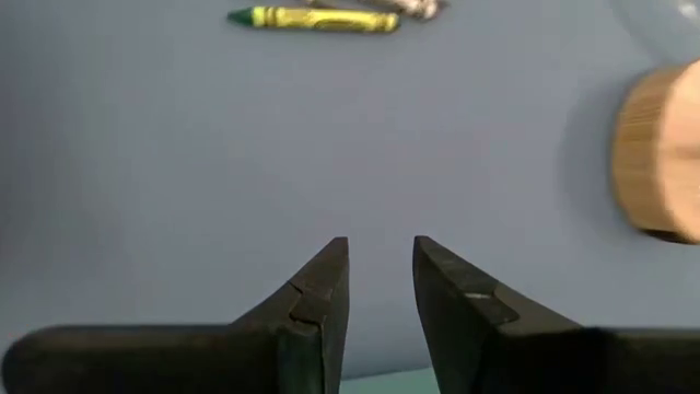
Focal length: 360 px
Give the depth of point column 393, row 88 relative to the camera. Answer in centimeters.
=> 20.8 centimetres
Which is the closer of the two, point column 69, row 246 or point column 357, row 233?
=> point column 69, row 246
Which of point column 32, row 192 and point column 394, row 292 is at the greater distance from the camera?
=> point column 394, row 292
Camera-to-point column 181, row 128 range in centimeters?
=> 17.3 centimetres
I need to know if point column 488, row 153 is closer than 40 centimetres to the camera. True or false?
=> true
